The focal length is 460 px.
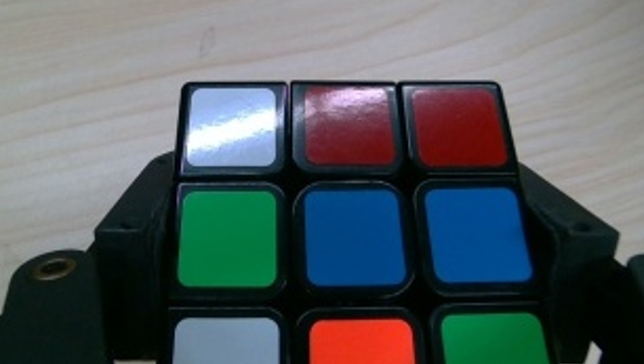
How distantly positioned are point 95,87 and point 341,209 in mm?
136

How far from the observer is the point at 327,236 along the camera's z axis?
7.5cm

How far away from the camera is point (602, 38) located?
0.199m

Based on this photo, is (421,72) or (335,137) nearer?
(335,137)

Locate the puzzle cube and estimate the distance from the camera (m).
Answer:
(346,247), 0.075 m

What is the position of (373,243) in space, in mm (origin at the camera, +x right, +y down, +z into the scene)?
(8, 10, 75)

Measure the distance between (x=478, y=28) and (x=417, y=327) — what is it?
161 millimetres

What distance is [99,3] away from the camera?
0.185 metres

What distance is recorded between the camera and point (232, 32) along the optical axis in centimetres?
18.5

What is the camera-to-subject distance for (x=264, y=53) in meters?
0.182

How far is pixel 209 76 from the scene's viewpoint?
0.578 ft

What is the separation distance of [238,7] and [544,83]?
0.425 feet

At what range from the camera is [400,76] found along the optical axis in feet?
0.603

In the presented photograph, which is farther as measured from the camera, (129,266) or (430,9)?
(430,9)

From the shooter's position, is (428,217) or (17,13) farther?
(17,13)

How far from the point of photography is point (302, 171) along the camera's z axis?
0.080 metres

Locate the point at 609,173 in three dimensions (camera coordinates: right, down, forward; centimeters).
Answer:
(10.6, -0.3, 17.5)

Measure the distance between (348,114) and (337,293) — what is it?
32mm
